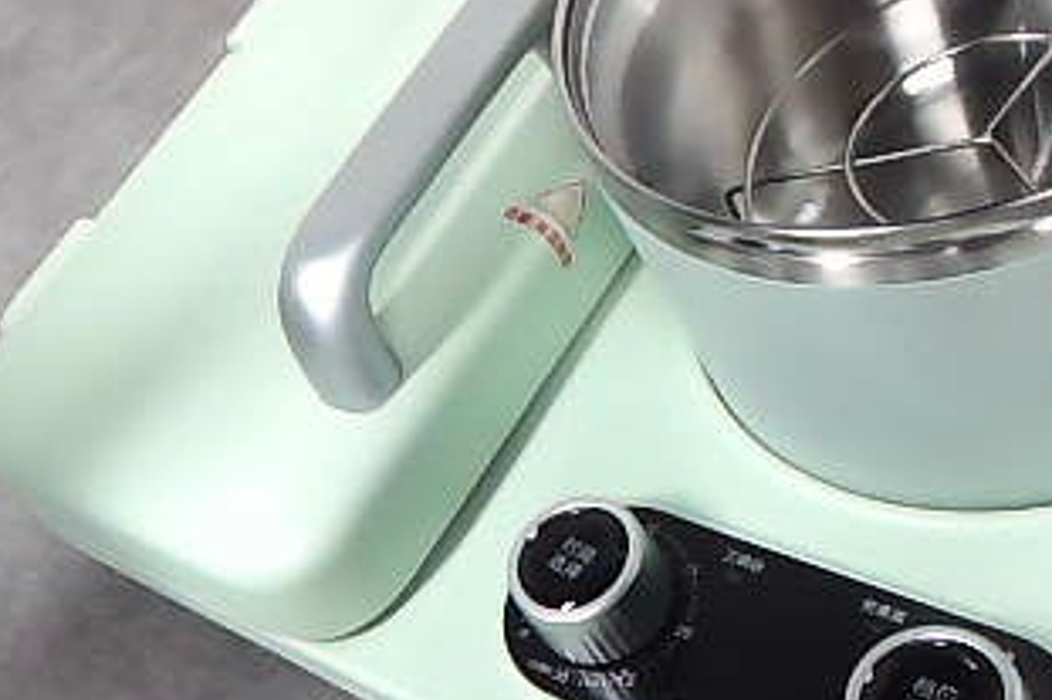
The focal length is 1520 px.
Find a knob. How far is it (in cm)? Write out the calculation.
Location: (590, 569)
Endpoints: (539, 517), (641, 644)
Span in the image = sqrt((641 - 539)^2 + (644 - 517)^2) = 163 px
True span: about 3.7 cm
Depth = focal length * true span / span in the image = 1520 * 3.7 / 163 = 34.5 cm
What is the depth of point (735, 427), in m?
0.364
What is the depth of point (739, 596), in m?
0.336
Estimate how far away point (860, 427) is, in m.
0.315
